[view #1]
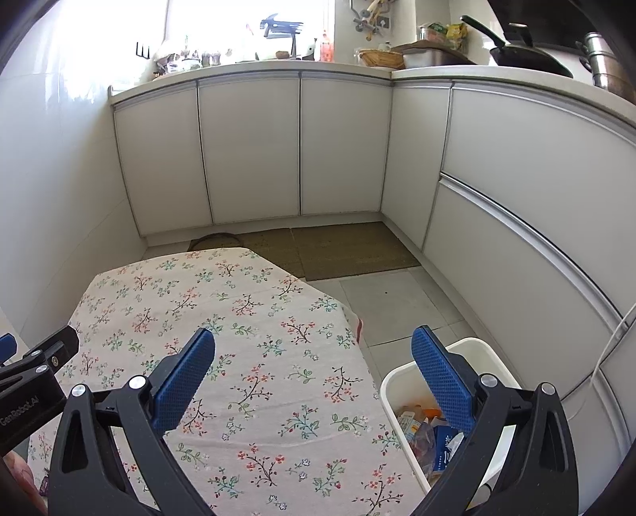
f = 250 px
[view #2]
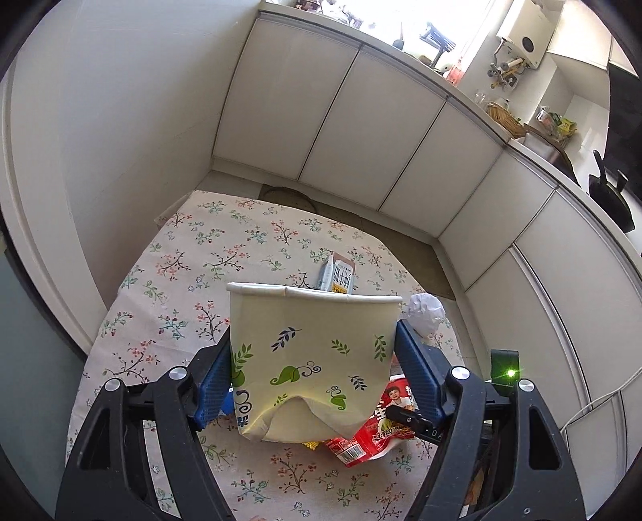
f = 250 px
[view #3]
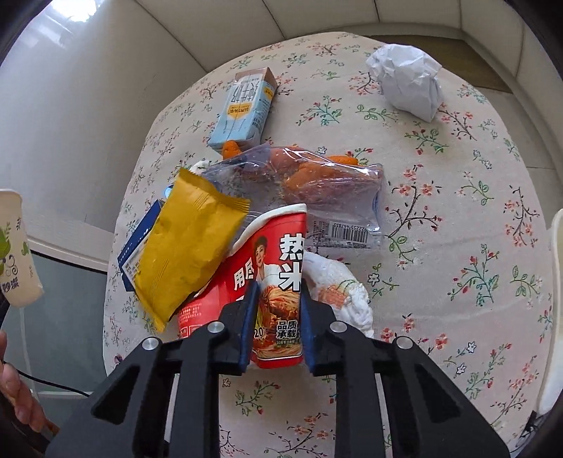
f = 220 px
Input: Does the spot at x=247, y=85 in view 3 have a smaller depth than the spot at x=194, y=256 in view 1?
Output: Yes.
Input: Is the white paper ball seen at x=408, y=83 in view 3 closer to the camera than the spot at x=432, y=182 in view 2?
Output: Yes.
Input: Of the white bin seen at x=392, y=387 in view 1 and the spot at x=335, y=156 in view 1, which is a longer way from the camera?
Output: spot at x=335, y=156 in view 1
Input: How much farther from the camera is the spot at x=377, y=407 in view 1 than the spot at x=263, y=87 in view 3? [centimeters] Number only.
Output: 6.0
